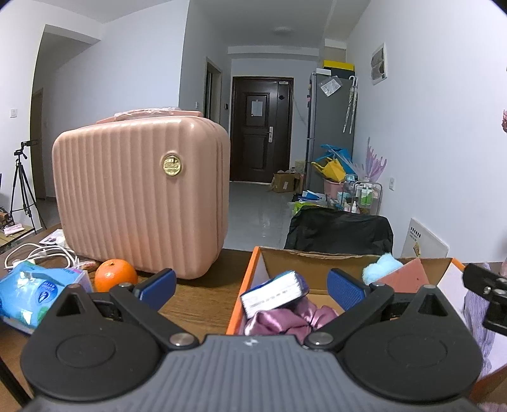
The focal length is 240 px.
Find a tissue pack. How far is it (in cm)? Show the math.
Pixel: (274, 293)
Opposite edges: (267, 280), (279, 307)
Size in pixels = √((279 − 267)² + (307 − 280)²) = 30 px
True size ≈ 2.5 cm
Distance = focal length × true size ÷ size in pixels = 240 × 2.5 ÷ 30 = 20.0 cm
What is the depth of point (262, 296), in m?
0.196
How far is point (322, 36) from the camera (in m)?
2.808
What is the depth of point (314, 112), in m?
2.549
